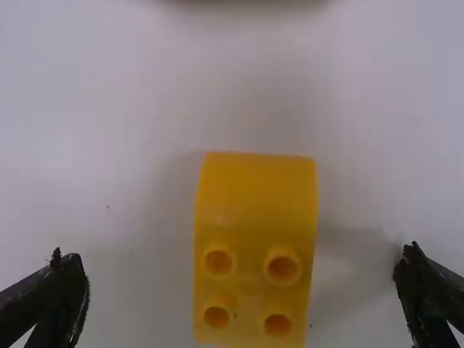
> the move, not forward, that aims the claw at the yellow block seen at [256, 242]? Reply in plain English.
5 millimetres right and 19 millimetres up.
